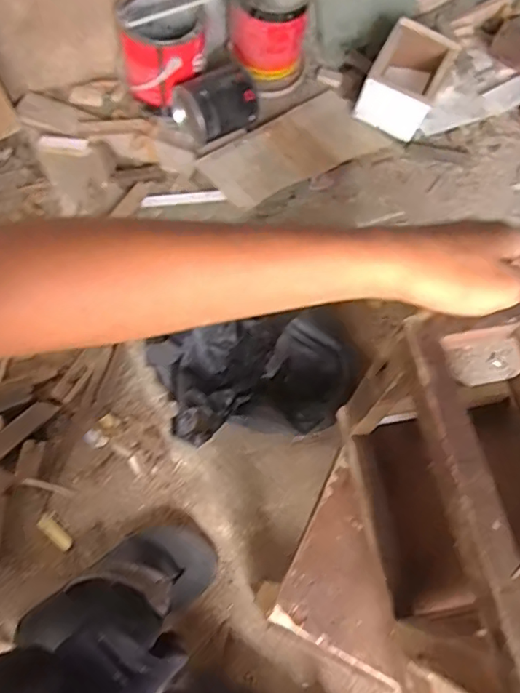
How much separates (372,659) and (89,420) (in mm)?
511

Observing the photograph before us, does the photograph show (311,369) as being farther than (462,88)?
No

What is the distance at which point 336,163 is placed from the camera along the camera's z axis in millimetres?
1007

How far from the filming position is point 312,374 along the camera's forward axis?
2.470ft

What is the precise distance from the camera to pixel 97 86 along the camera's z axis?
3.345ft

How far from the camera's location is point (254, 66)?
107.8 cm

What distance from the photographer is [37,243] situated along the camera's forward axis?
23.9 centimetres

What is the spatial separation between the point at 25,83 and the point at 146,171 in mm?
311

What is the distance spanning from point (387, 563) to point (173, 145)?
790mm

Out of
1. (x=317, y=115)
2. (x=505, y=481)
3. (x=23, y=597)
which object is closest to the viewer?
(x=505, y=481)

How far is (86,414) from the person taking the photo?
809 mm

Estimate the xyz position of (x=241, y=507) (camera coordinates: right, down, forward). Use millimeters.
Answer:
(-27, 231, 760)

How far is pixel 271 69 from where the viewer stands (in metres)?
1.085

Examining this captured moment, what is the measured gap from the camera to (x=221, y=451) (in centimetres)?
78.5

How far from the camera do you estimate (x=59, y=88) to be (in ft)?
3.366

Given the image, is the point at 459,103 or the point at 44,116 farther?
the point at 459,103

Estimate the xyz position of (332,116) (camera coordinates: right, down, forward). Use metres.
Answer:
(0.143, -0.455, 1.045)

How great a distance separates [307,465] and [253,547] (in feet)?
0.458

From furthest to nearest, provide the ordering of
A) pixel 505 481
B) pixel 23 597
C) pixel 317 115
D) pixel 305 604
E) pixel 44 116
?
pixel 317 115, pixel 44 116, pixel 23 597, pixel 505 481, pixel 305 604

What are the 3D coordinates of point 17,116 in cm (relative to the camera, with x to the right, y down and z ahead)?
(-43.8, -41.6, 94.7)

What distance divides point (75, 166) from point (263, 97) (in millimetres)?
383

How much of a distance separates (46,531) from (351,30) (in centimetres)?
107.7

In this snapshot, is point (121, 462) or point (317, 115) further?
point (317, 115)
